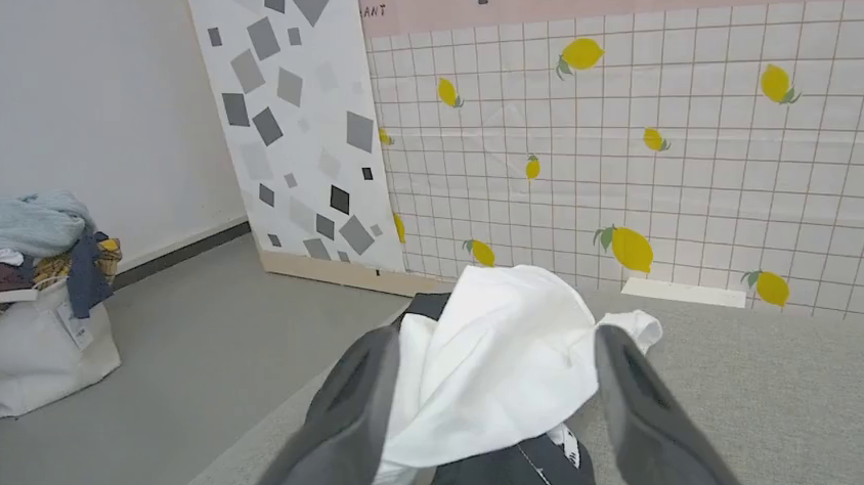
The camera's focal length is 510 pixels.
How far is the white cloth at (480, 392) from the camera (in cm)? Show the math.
Real span: about 8.8 cm
Edges: (444, 310), (504, 447)
Span in pixels = sqrt((504 - 444)^2 + (447 - 310)^2) = 150 px
Depth = focal length * real span / span in pixels = 510 * 8.8 / 150 = 29.9 cm
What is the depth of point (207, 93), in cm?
172.8
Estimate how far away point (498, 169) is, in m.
1.077
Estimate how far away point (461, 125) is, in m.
1.070
